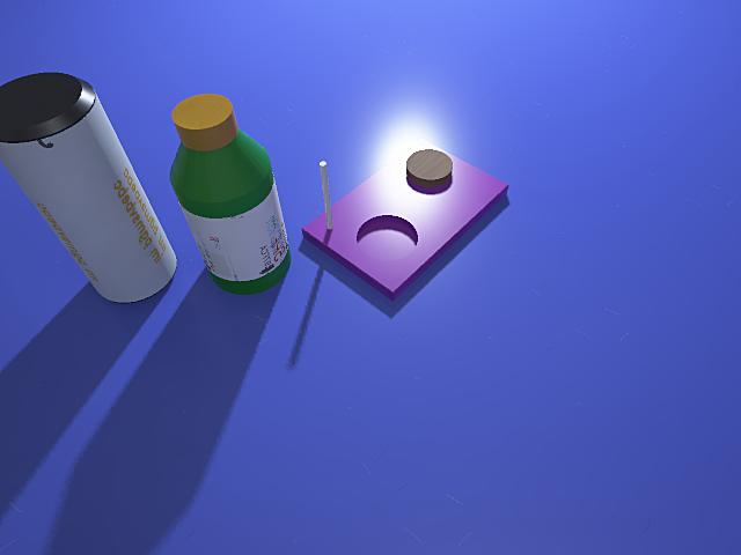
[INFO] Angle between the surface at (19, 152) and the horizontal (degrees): 90 deg
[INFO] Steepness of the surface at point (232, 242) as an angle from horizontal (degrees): 90 deg
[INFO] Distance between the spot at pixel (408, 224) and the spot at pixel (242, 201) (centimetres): 13 cm
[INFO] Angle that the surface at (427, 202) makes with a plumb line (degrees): 90 deg
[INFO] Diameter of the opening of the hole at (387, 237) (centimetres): 4 cm
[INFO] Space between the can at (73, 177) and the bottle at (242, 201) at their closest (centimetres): 2 cm
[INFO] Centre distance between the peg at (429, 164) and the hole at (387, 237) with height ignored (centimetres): 7 cm
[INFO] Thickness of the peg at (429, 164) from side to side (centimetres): 3 cm
